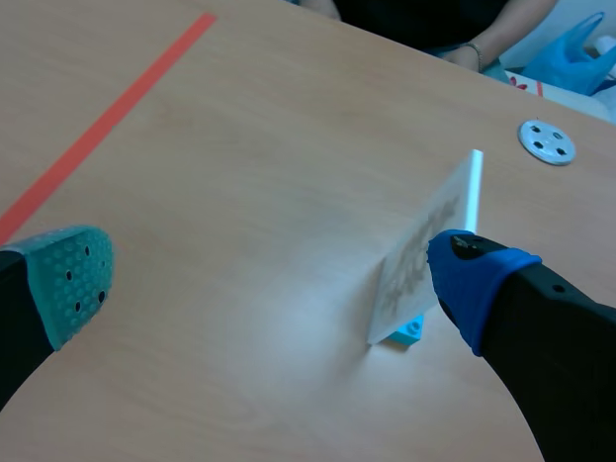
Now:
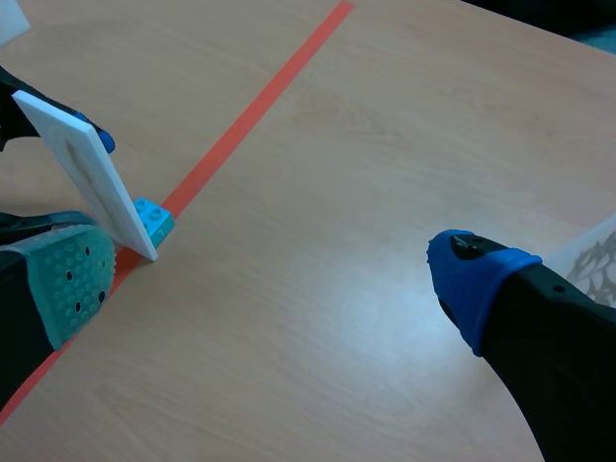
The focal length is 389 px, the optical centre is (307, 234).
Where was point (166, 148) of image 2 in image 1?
[0, 166]
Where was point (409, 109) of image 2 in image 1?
[267, 117]
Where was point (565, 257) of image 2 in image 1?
[398, 248]
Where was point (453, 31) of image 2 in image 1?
[314, 42]
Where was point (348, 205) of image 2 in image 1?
[200, 214]
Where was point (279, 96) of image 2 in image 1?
[133, 108]
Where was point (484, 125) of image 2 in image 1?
[339, 130]
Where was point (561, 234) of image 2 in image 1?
[406, 228]
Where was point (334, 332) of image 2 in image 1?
[180, 343]
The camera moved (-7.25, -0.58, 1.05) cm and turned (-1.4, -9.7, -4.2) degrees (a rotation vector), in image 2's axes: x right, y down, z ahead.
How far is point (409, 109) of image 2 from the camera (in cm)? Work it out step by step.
Same point in image 1: (267, 117)
Lens distortion: small
Without the rotation = (267, 117) rotated by (1.4, 9.7, 4.2) degrees = (342, 106)
Parallax in x = 342 − 409 = -67 px
Pixels from centre = 342 − 307 = 35 px
Depth = (focal length × move right − pixels from centre × move ahead) / parallax = (389 × (-7.25) − 35 × 1.05) / (-67) = (-2820.25 − 36.75) / (-67) = -2857 / (-67) = 42.6 cm
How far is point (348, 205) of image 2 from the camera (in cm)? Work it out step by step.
Same point in image 1: (200, 214)
Lens distortion: small
Without the rotation = (200, 214) rotated by (1.4, 9.7, 4.2) degrees = (270, 200)
Parallax in x = 270 − 348 = -78 px
Pixels from centre = 270 − 307 = -37 px
Depth = (focal length × move right − pixels from centre × move ahead) / parallax = (389 × (-7.25) − (-37) × 1.05) / (-78) = (-2820.25 − (-38.85)) / (-78) = -2781.4 / (-78) = 35.7 cm
